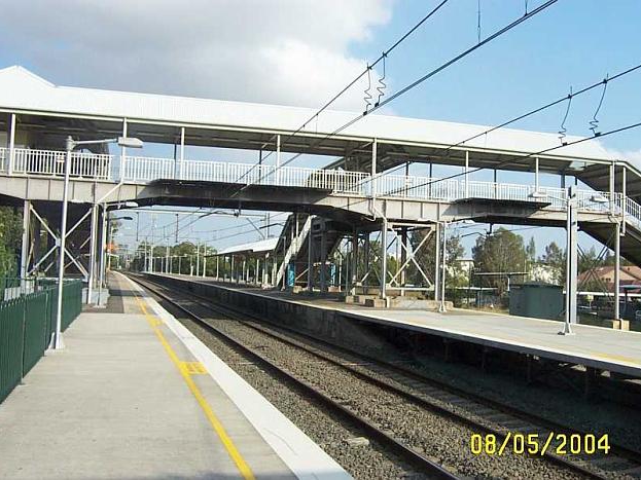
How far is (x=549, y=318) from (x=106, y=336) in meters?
22.1

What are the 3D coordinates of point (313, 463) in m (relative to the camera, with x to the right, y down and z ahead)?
(-0.08, 2.38, 7.38)

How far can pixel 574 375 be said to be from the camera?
1389cm

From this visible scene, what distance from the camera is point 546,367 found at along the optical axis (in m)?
14.4

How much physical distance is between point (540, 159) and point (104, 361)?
25.0m

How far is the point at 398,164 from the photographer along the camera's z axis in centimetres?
3888

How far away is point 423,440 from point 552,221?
87.8ft

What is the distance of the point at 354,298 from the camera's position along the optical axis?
112ft

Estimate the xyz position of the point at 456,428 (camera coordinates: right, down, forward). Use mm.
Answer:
(2041, 2829, 10385)

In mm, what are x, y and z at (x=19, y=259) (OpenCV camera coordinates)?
(-14808, 960, 34101)

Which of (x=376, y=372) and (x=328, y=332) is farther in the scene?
(x=328, y=332)

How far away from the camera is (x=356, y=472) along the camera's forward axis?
7822 millimetres

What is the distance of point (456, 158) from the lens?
35.3 meters

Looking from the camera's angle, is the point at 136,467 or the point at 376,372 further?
the point at 376,372

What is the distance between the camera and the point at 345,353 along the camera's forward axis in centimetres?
2071

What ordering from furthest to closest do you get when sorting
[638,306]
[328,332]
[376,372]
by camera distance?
[638,306] > [328,332] > [376,372]

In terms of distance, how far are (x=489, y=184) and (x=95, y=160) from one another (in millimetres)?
18019

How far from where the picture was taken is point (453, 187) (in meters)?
32.9

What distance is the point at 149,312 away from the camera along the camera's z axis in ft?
98.7

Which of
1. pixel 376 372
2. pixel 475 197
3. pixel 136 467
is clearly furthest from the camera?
pixel 475 197

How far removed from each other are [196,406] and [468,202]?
23.9 metres

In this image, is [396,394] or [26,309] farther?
[396,394]

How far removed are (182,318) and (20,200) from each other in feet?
29.7
